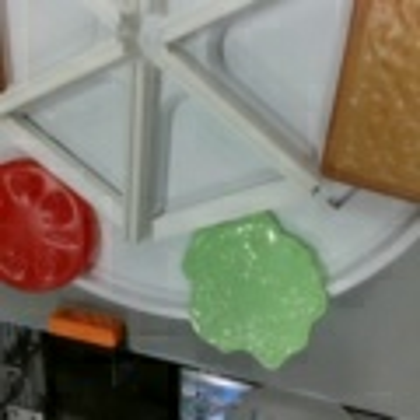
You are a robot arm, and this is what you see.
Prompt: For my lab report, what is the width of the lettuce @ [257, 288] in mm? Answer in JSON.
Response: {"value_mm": 69}

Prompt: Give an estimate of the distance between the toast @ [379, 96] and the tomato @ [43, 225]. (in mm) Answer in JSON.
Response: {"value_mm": 172}

